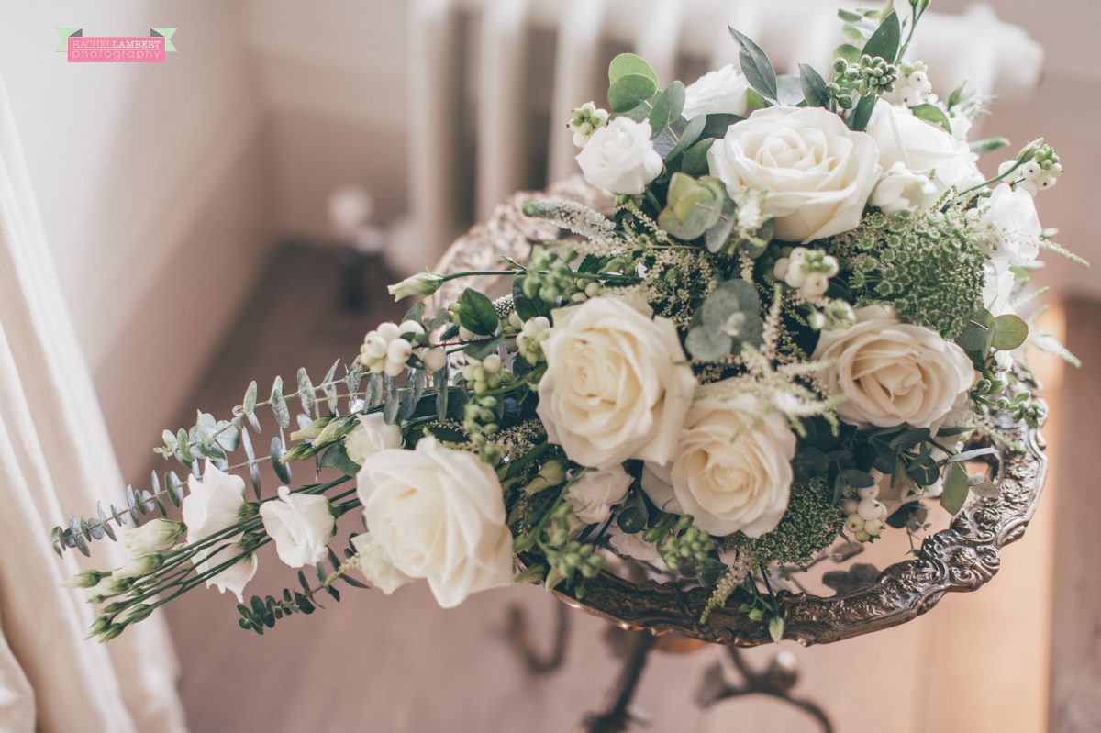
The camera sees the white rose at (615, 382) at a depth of 59 cm.
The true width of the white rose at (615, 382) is 7 cm.
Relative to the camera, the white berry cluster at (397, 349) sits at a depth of 63 cm.
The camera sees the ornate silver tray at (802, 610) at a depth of 70 cm.
